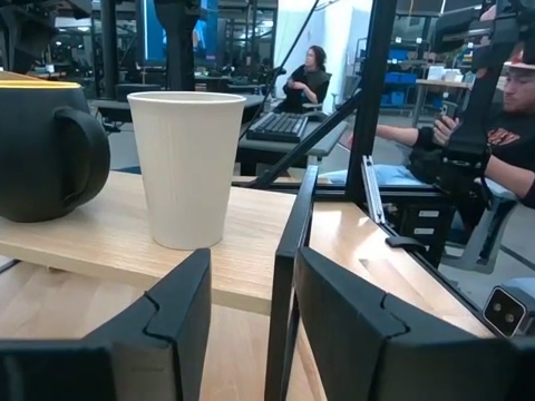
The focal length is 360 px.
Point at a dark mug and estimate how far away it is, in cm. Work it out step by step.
Pixel: (32, 139)
Opposite edges: (32, 81), (32, 221)
Size in pixels = 221 − 81 = 140 px
Real size ≈ 10.6 cm
Distance from the camera = focal length × real size ÷ size in pixels = 360 × 10.6 ÷ 140 = 27.3 cm
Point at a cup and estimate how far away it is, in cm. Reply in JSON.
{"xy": [186, 121], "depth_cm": 21.9}
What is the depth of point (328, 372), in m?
0.082
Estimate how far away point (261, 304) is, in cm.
21.2
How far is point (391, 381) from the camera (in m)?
0.058
